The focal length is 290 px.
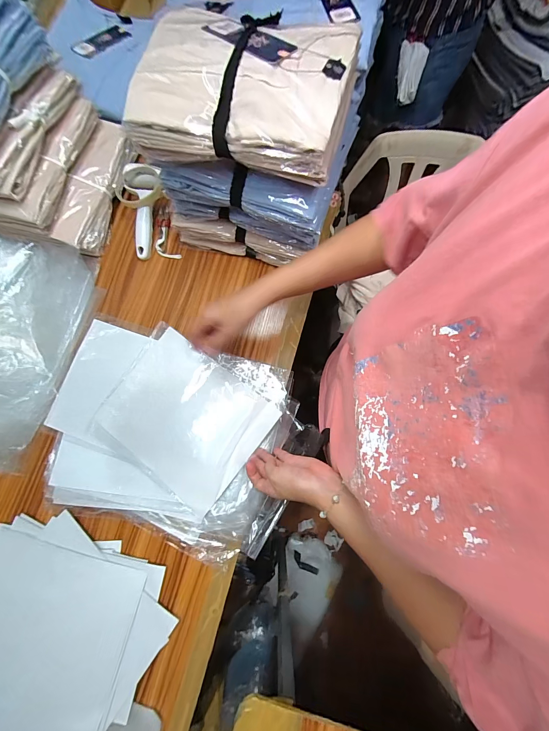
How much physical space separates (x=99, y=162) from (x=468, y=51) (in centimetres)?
103.1

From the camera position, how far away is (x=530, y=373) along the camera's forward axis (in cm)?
16.1

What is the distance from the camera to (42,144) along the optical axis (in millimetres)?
492

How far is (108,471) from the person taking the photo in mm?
481

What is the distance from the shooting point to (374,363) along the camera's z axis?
0.27 metres

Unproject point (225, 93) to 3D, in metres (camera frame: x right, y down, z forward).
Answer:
(-0.057, -0.316, 0.341)

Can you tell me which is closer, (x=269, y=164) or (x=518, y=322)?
(x=518, y=322)

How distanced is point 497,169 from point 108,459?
592mm

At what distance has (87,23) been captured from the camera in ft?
1.98

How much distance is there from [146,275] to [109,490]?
0.39m

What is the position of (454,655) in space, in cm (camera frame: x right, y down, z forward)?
(16.3, 26.3, 26.5)

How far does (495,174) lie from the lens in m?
0.20

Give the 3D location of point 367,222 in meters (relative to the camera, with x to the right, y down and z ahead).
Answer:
(0.120, -0.184, 0.378)

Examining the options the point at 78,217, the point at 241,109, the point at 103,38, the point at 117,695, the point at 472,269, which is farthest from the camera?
the point at 103,38

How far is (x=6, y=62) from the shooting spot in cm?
41.7

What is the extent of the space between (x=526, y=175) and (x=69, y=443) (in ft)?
2.10

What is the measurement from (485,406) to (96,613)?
596mm

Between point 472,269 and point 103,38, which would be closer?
point 472,269

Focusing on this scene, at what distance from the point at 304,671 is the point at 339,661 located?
159 millimetres

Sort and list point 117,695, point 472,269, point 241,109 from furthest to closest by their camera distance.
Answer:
point 117,695
point 241,109
point 472,269

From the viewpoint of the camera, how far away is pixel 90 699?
0.41 metres

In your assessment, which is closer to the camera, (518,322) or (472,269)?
(518,322)

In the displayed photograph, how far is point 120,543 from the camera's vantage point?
473 mm
